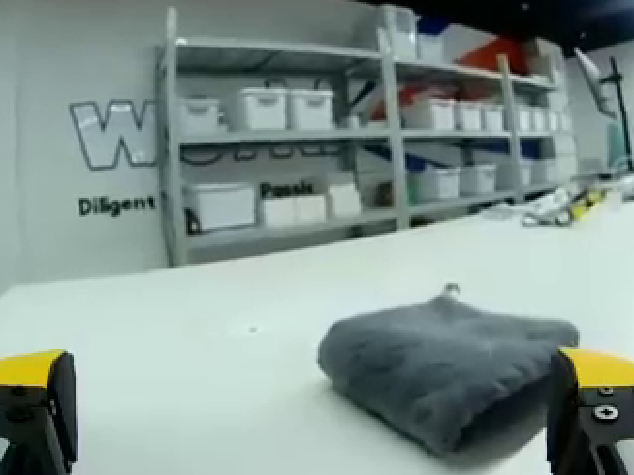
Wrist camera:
* **camera depth of the spot at (441, 429):** 0.25 m
* **the spot at (458, 223) vs the spot at (351, 303) depth delta:** 0.76 m
* **viewer distance to the spot at (86, 156):** 2.39 m
* **camera range to the spot at (617, 423):** 0.07 m
* **the spot at (351, 303) to the spot at (86, 156) dist:** 2.43 m
* **the spot at (299, 74) camera depth:** 3.09 m
* **depth at the spot at (318, 12):** 3.18 m
